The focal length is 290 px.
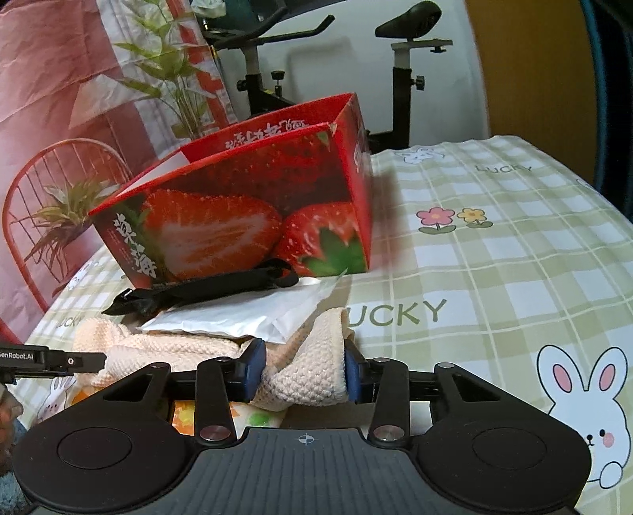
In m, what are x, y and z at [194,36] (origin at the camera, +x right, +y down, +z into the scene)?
(-0.398, -0.881, 0.762)

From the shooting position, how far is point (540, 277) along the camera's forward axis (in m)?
0.175

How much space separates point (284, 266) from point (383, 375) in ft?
0.628

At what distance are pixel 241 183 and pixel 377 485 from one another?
0.708ft

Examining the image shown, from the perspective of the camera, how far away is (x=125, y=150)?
0.681 meters

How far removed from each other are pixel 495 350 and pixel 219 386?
0.528 ft

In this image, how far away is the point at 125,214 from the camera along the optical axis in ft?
0.879

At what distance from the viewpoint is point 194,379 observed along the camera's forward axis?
0.084 m

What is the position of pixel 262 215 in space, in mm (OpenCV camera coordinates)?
(-33, -49, 235)

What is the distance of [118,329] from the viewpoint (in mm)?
238

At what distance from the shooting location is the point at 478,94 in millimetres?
870

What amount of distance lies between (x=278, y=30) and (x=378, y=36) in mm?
616

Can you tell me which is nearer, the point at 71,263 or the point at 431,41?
the point at 71,263

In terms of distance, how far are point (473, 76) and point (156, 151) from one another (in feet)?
3.969

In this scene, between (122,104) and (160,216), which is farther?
(122,104)

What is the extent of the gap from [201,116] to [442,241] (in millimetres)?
962

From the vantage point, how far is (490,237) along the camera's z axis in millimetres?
231

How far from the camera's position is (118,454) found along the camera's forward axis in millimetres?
43

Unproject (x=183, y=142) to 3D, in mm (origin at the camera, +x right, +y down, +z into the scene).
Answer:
(-395, -444, 850)

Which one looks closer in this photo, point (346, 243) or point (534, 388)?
point (534, 388)

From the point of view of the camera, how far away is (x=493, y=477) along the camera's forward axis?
3.7 cm

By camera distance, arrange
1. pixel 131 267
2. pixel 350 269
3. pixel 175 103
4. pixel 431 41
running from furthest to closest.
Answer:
1. pixel 175 103
2. pixel 431 41
3. pixel 131 267
4. pixel 350 269

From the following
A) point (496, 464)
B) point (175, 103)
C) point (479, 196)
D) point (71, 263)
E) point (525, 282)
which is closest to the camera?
point (496, 464)
